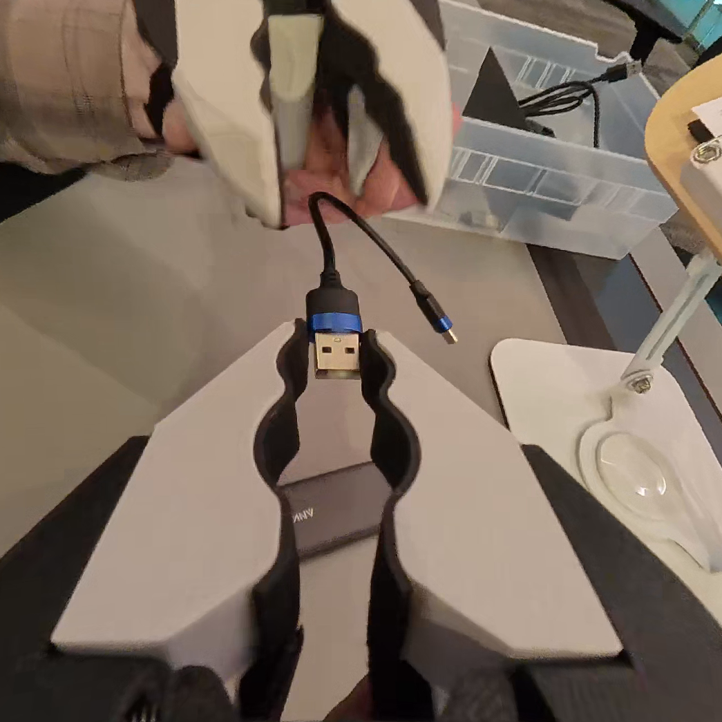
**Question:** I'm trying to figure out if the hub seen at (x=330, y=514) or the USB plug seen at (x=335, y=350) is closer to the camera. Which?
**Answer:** The USB plug

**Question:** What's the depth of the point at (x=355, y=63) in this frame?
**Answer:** About 18.5cm

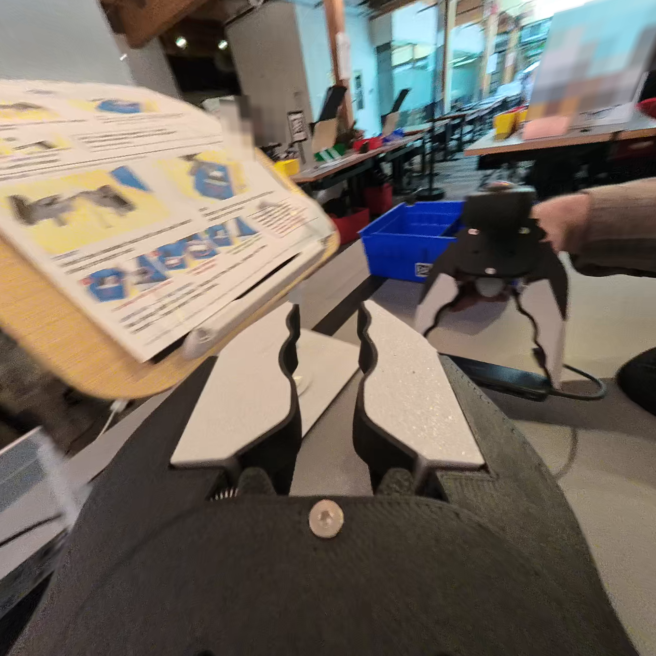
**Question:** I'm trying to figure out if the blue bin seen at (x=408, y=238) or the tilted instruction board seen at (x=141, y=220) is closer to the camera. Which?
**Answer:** The tilted instruction board

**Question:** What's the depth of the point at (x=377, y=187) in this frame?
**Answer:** About 332.5cm

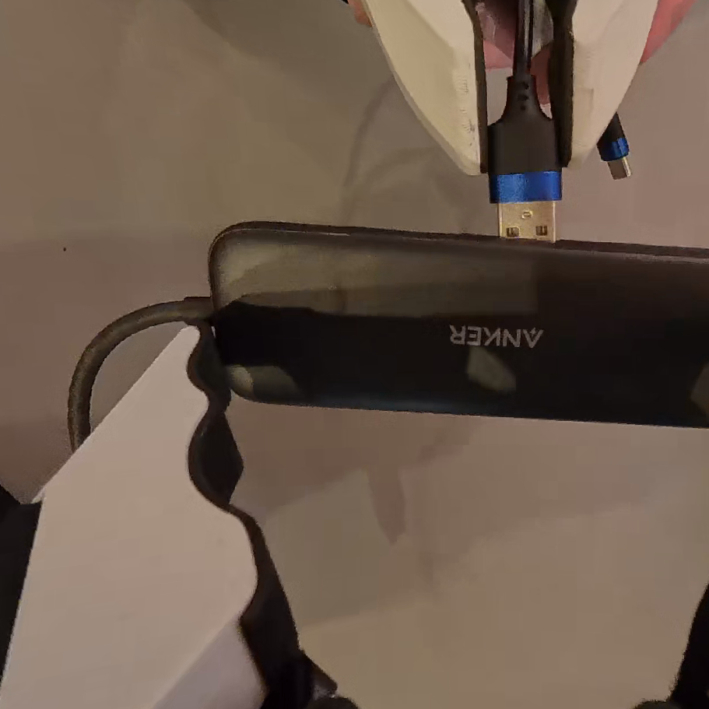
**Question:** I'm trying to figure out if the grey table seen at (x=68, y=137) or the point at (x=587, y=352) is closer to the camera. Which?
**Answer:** The point at (x=587, y=352)

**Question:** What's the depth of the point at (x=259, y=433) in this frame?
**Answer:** About 30.0cm

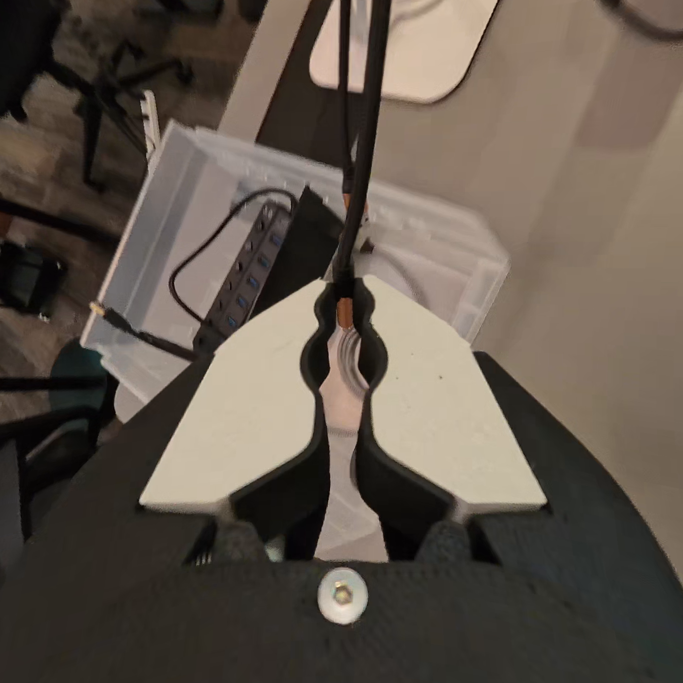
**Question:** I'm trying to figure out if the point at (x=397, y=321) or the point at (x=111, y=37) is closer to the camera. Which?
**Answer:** The point at (x=397, y=321)

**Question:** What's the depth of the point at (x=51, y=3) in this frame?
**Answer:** About 105.7cm

